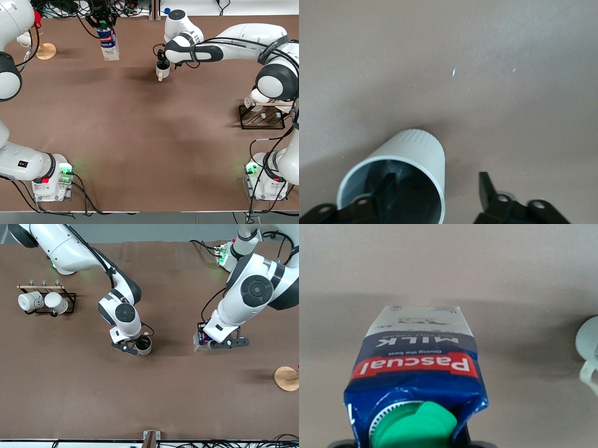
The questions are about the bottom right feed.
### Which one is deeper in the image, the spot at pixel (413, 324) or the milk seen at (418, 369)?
The spot at pixel (413, 324).

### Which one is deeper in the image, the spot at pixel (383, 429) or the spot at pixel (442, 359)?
The spot at pixel (442, 359).

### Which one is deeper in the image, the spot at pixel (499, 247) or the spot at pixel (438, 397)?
The spot at pixel (499, 247).

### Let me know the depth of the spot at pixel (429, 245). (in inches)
16.4 in.

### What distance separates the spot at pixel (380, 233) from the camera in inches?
16.1 in.

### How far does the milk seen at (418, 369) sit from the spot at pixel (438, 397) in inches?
0.6 in.

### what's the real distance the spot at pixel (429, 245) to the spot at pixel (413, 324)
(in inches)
10.4 in.

